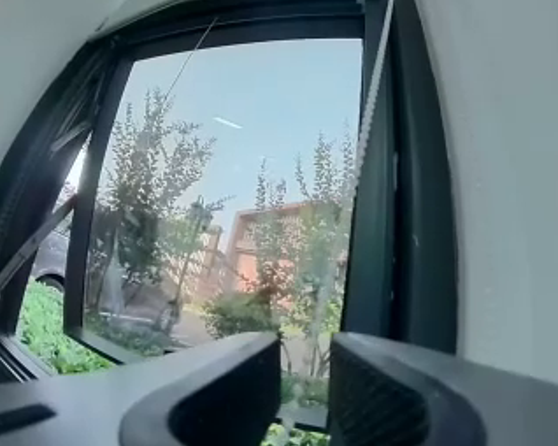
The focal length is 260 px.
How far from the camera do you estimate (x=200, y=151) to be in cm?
53.4

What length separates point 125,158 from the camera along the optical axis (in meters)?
0.590

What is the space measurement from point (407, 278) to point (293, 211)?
28.2 centimetres

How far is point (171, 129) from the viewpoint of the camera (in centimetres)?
56.5

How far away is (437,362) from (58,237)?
0.765m

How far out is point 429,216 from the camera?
19.6 centimetres

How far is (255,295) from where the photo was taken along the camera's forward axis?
46.5 centimetres

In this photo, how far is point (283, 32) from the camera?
49.5 cm

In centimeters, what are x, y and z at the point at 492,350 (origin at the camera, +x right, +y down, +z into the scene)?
(11.6, 7.4, 11.4)

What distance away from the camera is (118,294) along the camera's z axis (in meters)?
0.552

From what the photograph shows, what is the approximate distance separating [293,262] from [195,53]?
56.4 cm

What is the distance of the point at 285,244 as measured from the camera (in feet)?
1.504

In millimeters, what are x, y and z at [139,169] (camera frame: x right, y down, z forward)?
(-323, -119, 574)

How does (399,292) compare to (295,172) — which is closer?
(399,292)

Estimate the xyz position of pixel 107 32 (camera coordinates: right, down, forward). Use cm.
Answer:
(-44.3, -46.4, 51.6)

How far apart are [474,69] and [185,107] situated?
1.879 ft

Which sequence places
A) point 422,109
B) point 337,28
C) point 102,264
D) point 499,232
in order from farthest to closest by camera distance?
point 102,264 > point 337,28 > point 422,109 > point 499,232

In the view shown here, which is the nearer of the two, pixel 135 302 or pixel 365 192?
pixel 365 192

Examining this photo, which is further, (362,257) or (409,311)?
(362,257)

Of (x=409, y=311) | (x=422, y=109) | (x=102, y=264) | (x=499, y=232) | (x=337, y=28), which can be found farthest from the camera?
(x=102, y=264)

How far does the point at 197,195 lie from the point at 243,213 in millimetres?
109

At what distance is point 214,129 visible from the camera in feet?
1.749

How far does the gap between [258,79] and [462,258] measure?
0.519 m
